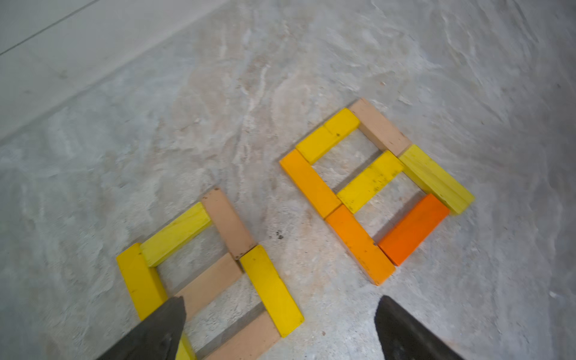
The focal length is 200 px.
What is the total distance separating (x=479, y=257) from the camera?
0.740 ft

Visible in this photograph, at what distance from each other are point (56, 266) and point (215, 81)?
0.322 metres

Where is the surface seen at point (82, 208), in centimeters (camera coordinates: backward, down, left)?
(-28.0, 2.7, 27.4)

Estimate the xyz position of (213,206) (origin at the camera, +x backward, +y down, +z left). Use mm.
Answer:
(-252, 22, 83)

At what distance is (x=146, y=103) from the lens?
1.063ft

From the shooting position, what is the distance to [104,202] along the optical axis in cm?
28.1

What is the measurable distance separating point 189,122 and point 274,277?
24.3cm

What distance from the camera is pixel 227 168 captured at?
0.919ft

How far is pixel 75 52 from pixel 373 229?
511 millimetres

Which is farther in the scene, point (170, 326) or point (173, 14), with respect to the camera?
point (173, 14)

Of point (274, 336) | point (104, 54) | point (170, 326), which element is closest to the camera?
point (170, 326)

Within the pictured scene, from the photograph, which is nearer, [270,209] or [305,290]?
[305,290]

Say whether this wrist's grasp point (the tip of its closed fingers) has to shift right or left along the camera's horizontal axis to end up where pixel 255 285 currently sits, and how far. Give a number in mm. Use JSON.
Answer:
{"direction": "left", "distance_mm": 26}

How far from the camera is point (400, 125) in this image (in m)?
0.279

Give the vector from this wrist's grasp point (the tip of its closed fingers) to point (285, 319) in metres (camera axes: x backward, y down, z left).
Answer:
(-0.116, 0.079, -0.006)

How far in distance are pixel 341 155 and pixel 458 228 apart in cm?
15.7

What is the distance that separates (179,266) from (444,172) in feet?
1.120

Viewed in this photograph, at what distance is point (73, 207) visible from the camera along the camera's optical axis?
0.282m

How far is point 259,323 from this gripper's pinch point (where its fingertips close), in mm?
147

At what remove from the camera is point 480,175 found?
25.1 cm

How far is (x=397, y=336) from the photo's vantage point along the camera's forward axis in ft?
0.248

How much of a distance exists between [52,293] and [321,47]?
49.5cm

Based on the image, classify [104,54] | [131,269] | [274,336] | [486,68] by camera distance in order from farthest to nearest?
[104,54], [486,68], [131,269], [274,336]

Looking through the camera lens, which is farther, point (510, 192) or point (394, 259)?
point (510, 192)

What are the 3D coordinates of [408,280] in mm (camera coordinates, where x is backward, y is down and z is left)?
(-225, 97, -144)

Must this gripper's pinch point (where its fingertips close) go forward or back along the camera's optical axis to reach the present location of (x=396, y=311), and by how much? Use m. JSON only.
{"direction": "back", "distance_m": 0.017}

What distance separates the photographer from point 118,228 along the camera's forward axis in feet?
0.879
